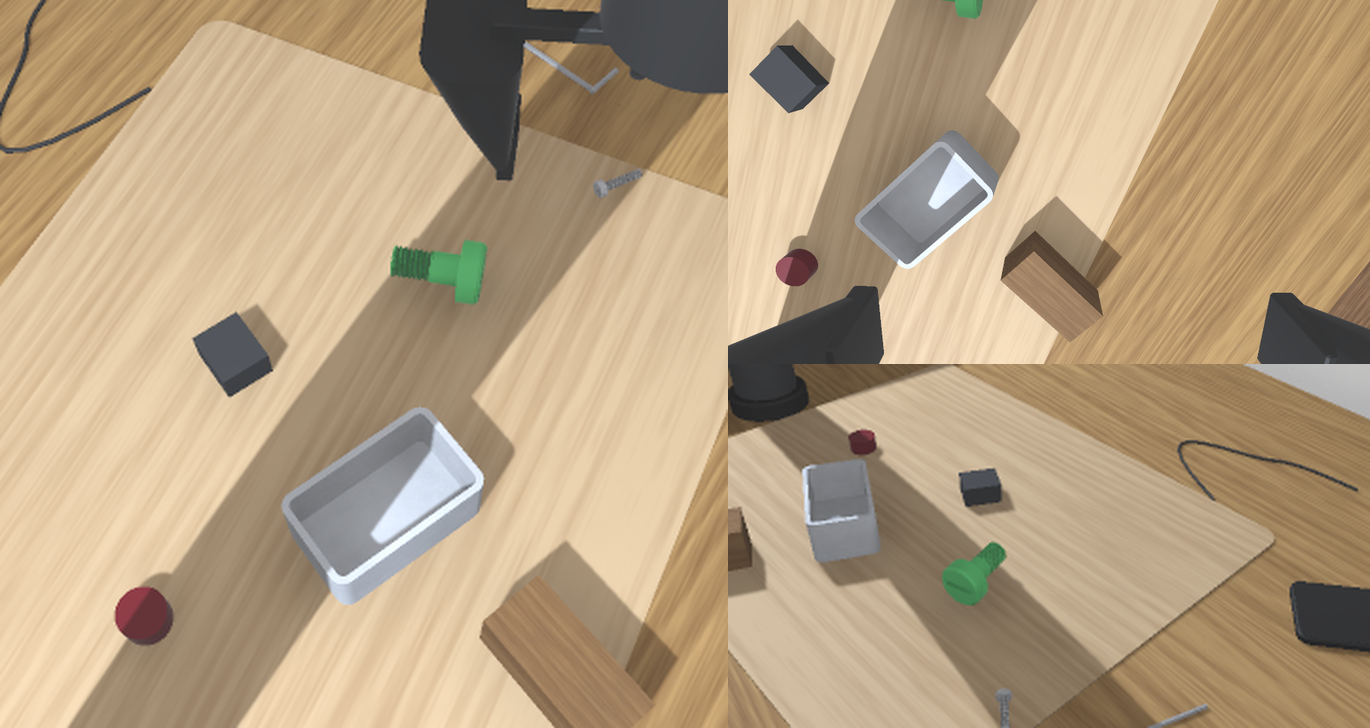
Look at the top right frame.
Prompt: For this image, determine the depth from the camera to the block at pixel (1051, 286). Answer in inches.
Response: about 13.9 inches

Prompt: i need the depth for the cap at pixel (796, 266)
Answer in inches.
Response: about 14.6 inches

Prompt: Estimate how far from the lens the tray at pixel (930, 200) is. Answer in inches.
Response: about 14.5 inches

